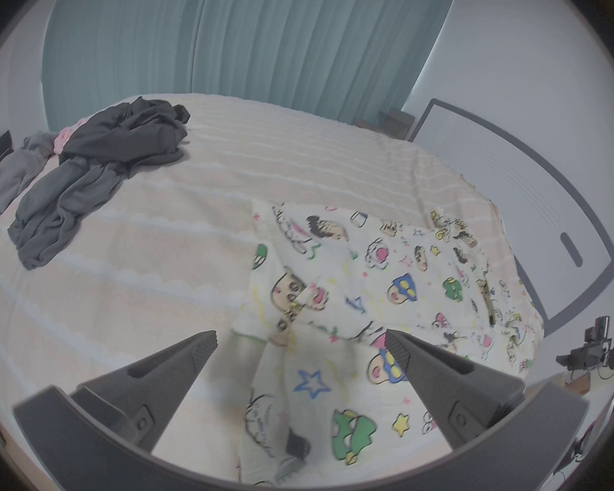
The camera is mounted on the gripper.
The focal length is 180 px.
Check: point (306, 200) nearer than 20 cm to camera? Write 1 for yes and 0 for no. 0
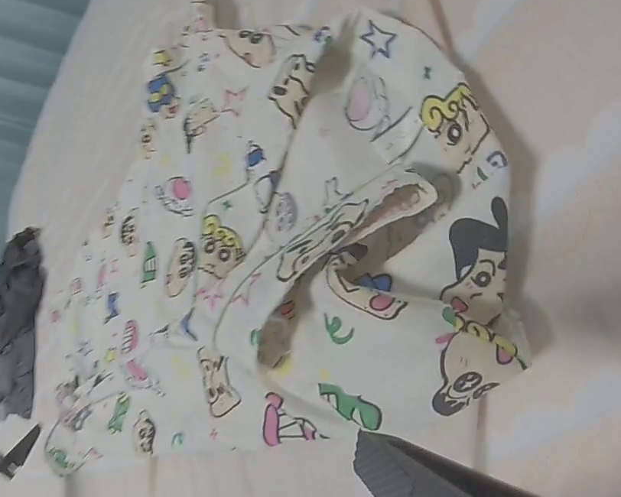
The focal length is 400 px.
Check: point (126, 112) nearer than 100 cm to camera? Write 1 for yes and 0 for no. 1
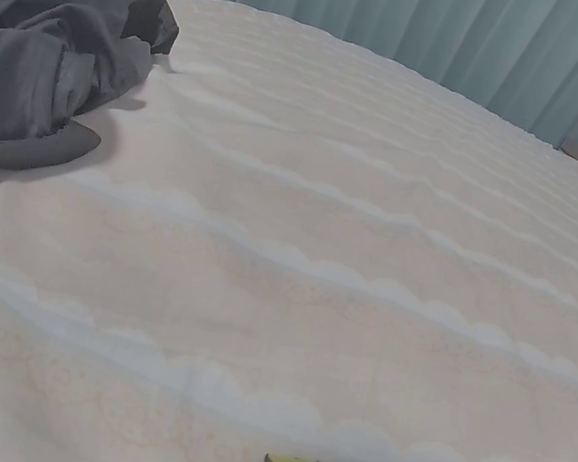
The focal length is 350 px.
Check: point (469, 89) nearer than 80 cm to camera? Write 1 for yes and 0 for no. 0
